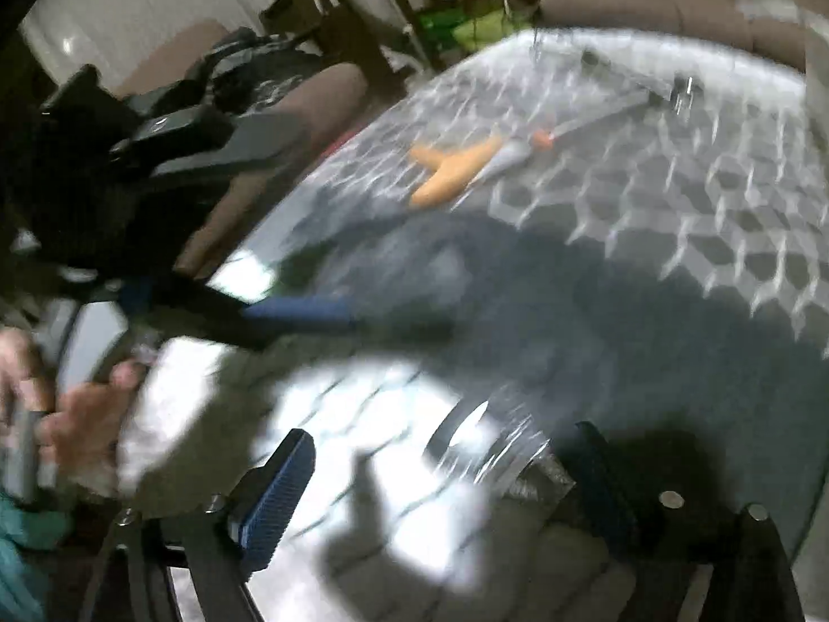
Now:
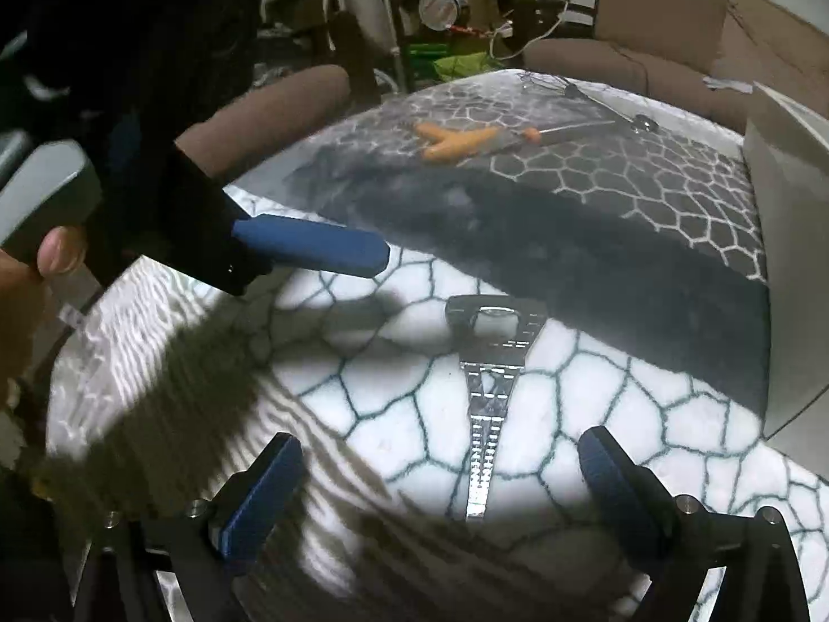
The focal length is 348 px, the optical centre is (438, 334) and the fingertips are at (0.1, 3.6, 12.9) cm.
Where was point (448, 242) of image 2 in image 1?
[431, 348]
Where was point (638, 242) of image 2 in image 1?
[678, 323]
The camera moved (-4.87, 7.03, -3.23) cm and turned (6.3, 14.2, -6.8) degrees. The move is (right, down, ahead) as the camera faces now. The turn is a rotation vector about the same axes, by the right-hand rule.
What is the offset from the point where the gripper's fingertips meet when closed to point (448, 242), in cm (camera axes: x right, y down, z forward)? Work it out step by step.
Same point in image 1: (431, 348)
Lens distortion: small
Corrected for the turn = (431, 348) rotated by (-6.3, -14.2, 6.8) degrees = (338, 382)
Shift in y = 382 - 242 = 140 px
Pixels from centre = 382 - 334 = 48 px
Depth = (focal length * move down - pixels from centre * move ahead) / shift = (348 * 7.03 - 48 * (-3.23)) / 140 = (2446.44 - (-155.04)) / 140 = 2601.48 / 140 = 18.6 cm
Right of the camera = (x - centre x) * depth / focal length = (448 - 438) * 18.6 / 348 = 0.5 cm
Down from the camera = (y - centre y) * depth / focal length = (242 - 334) * 18.6 / 348 = -4.9 cm
Offset = (right, down, depth) - fingertips = (0.5, -4.9, 18.6) - (0.1, 3.6, 12.9) = (0.4, -8.5, 5.7) cm
Is that point where the fingertips would close? no
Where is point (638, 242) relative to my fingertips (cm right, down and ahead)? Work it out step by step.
Same point in image 1: (678, 323)
Lens distortion: too large to triangulate
Estimated depth: about 16.7 cm
Right of the camera: about 11.2 cm
Down from the camera: about -5.2 cm
Offset = (right, down, depth) - fingertips = (11.2, -5.2, 16.7) - (0.1, 3.6, 12.9) = (11.1, -8.8, 3.8) cm
Is that point where the fingertips would close? no
